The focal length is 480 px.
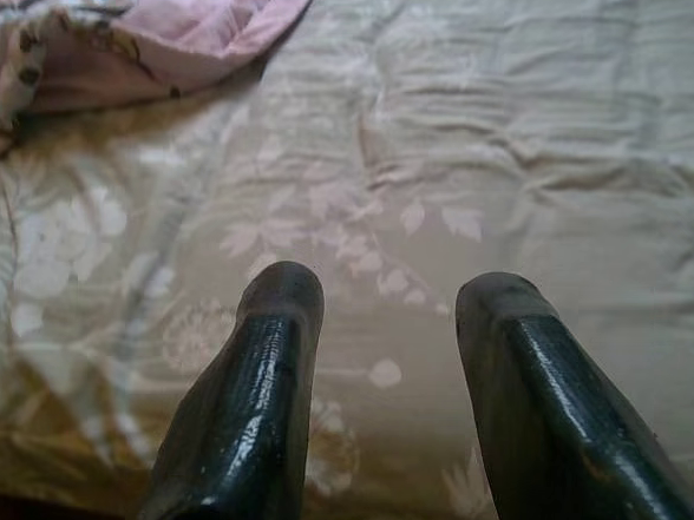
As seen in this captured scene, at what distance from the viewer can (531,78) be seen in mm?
489

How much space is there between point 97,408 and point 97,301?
0.09 m

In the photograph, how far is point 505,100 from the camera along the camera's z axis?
0.47 metres

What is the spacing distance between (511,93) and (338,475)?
0.40 metres

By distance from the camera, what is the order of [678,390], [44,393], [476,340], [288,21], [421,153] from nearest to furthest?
[476,340], [678,390], [44,393], [421,153], [288,21]

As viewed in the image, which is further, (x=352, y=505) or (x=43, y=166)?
(x=43, y=166)

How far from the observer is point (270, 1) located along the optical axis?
0.58 meters

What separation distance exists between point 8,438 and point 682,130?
624 millimetres

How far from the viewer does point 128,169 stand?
1.500ft

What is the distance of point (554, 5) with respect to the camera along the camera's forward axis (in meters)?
0.56

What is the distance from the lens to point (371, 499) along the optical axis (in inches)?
12.38

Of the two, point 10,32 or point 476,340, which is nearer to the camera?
point 476,340

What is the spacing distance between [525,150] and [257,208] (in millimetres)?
250

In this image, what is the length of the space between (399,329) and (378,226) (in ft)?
0.32

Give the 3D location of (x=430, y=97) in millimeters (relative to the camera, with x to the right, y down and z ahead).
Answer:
(85, -167, 485)

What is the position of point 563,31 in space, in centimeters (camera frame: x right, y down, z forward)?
(24.5, -25.9, 52.9)

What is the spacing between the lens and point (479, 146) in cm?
44.0

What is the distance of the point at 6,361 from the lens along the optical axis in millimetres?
359

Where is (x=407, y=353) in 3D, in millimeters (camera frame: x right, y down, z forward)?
(42, 66, 332)

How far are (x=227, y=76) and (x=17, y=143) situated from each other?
0.23m

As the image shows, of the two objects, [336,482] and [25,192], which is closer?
[336,482]

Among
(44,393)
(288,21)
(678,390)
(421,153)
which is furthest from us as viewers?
(288,21)

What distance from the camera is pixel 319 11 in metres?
0.59
